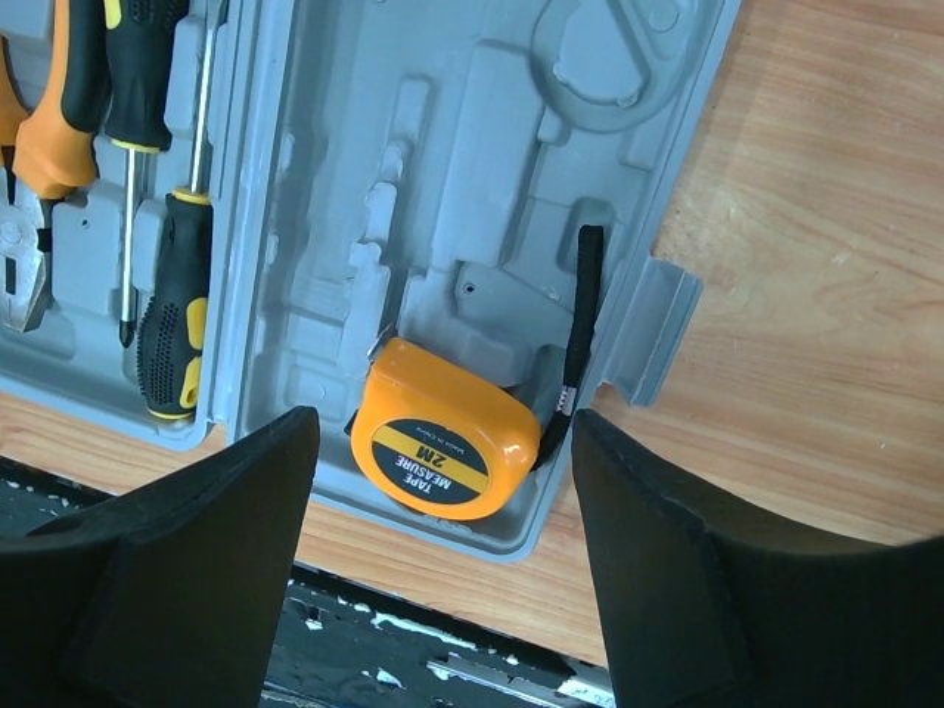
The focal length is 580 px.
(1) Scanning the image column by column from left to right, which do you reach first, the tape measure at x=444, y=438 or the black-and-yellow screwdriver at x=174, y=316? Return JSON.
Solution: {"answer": "the black-and-yellow screwdriver"}
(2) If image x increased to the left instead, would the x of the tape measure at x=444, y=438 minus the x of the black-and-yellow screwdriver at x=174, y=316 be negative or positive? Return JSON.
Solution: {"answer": "negative"}
